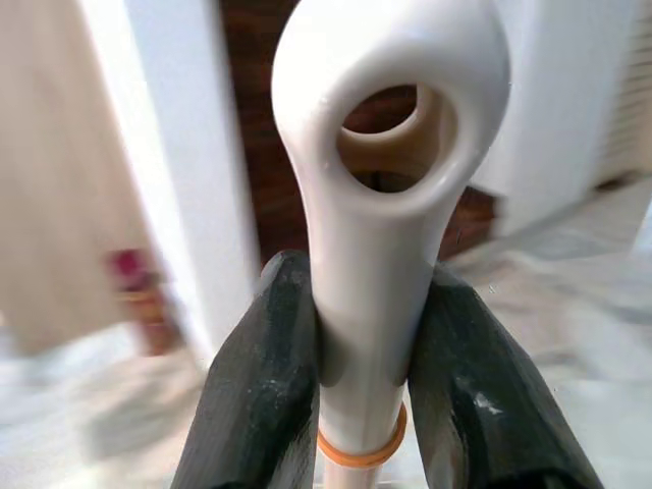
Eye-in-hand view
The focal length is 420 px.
**Question:** Depth of point (371, 317) from the viewer? (Unit: m)
**Answer:** Approx. 0.068 m.

**Question:** camera to point (332, 417) distance pls
(Unit: m)
**Answer:** Approx. 0.093 m.

**Question:** What's the camera depth reading for point (374, 350)? (Unit: m)
**Answer:** Approx. 0.074 m.

**Question:** How far is point (330, 439) from me, looking through this camera? (Unit: m)
**Answer:** Approx. 0.100 m.

**Question:** Point (241, 200) and point (393, 376): which one is nearer to the camera?
**Answer:** Point (393, 376).

**Question:** How far off is point (72, 42) from whoever took this picture? (Unit: m)
**Answer:** Approx. 0.922 m.

**Question:** If I drew a straight line from point (374, 350) to point (241, 200), how long would it be? (Unit: m)
**Answer:** Approx. 0.813 m.

